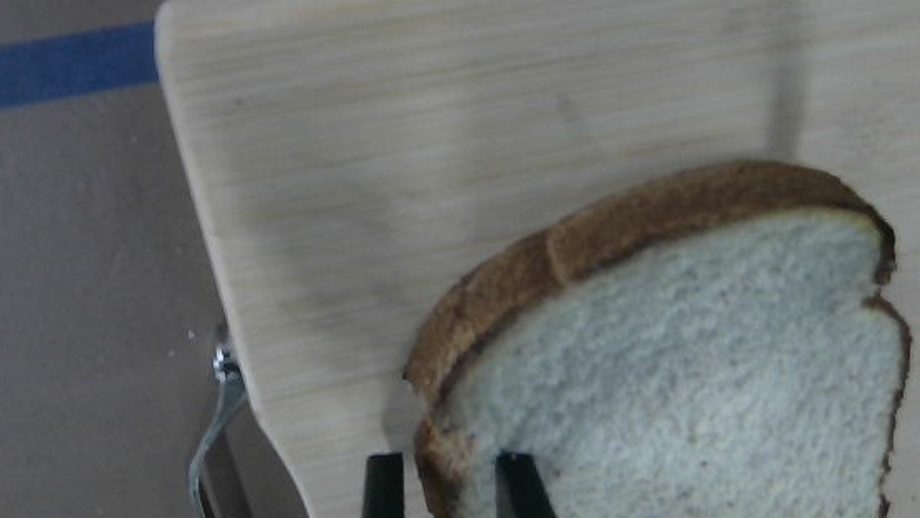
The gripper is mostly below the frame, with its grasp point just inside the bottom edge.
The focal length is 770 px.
Prompt: For a straight-on approach to the bread near (687, 373), what lateral and vertical repositioning does the gripper need first in meters?
Response: 0.044 to the right and 0.032 up

